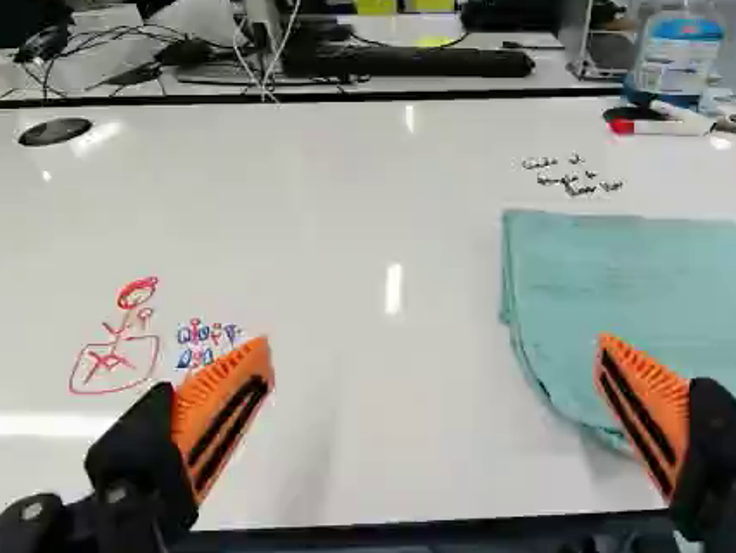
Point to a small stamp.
I can't tell, because I don't see any small stamp.
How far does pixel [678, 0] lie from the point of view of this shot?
About 48.0 cm.
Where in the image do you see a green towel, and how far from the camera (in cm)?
[691, 317], 27.4 cm
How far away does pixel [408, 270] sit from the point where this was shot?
About 35.0 cm.
